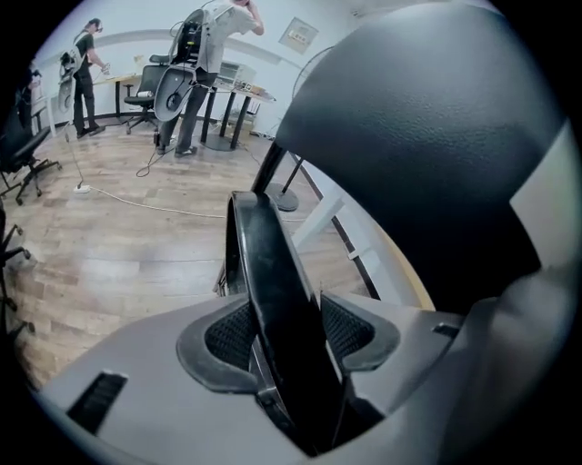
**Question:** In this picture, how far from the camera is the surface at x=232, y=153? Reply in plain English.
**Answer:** 5.2 ft from the camera.

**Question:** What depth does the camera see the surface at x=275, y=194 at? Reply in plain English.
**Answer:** Roughly 4.5 ft from the viewpoint.

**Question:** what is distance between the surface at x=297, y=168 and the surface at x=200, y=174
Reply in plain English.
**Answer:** That's roughly 3.1 ft.

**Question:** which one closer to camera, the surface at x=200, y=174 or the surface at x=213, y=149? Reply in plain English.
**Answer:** The closer one is the surface at x=200, y=174.

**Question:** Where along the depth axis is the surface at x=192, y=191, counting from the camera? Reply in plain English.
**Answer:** Close to 3.2 ft.

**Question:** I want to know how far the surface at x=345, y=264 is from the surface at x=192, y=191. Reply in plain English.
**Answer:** Estimated: 5.2 ft.

